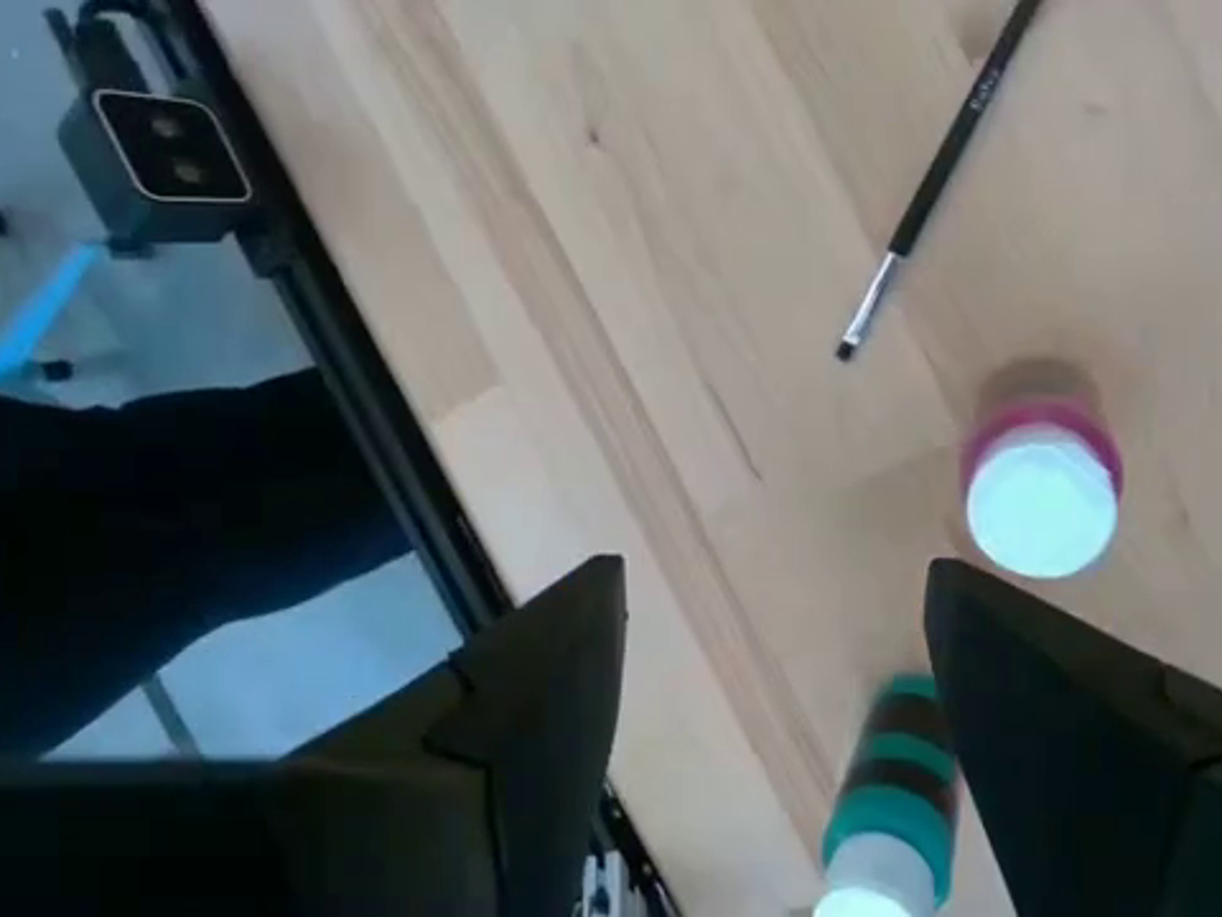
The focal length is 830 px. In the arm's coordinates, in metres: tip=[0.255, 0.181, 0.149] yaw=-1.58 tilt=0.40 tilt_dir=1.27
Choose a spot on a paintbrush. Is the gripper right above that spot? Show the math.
Paintbrush: pixel (938, 179)
Where the gripper would land: (936, 393)
Offset right in the picture ≈ -0.004 m
Offset up in the picture ≈ 0.063 m
Picture right, in the arm's axes = (cos(yaw), sin(yaw)) = (cos(-1.58), sin(-1.58)) = (-0.009, -1.000)
Picture up, in the arm's axes = (-sin(yaw), cos(yaw)) = (1.000, -0.009)
Move = offset right × picture right + offset up × picture up = -0.004 × (-0.009, -1.000) + 0.063 × (1.000, -0.009) = (0.063, 0.003) m
New position = tip + move = (0.255, 0.181) + (0.063, 0.003) = (0.318, 0.184) m
Length of the move = √(0.063² + 0.003²) = 0.063 m
Lined up (within 0.02 m)? 0.063 ≥ 0.02, so no
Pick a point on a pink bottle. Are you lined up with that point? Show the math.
Pink bottle: pixel (1042, 490)
Where the gripper would land: (936, 393)
Offset right in the picture ≈ 0.031 m
Offset up in the picture ≈ 0.000 m
Picture right, in the arm's axes = (cos(yaw), sin(yaw)) = (cos(-1.58), sin(-1.58)) = (-0.009, -1.000)
Picture up, in the arm's axes = (-sin(yaw), cos(yaw)) = (1.000, -0.009)
Move = offset right × picture right + offset up × picture up = 0.031 × (-0.009, -1.000) + 0.000 × (1.000, -0.009) = (0.000, -0.031) m
New position = tip + move = (0.255, 0.181) + (0.000, -0.031) = (0.255, 0.150) m
Length of the move = √(0.000² + (-0.031)²) = 0.031 m
Lined up (within 0.02 m)? 0.031 ≥ 0.02, so no
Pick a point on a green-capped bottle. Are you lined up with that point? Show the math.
Green-capped bottle: pixel (877, 829)
Where the gripper would land: (936, 393)
Offset right in the picture ≈ 0.002 m
Offset up in the picture ≈ -0.100 m
Picture right, in the arm's axes = (cos(yaw), sin(yaw)) = (cos(-1.58), sin(-1.58)) = (-0.009, -1.000)
Picture up, in the arm's axes = (-sin(yaw), cos(yaw)) = (1.000, -0.009)
Move = offset right × picture right + offset up × picture up = 0.002 × (-0.009, -1.000) + (-0.100) × (1.000, -0.009) = (-0.100, -0.001) m
New position = tip + move = (0.255, 0.181) + (-0.100, -0.001) = (0.155, 0.180) m
Length of the move = √((-0.100)² + (-0.001)²) = 0.100 m
Lined up (within 0.02 m)? 0.100 ≥ 0.02, so no
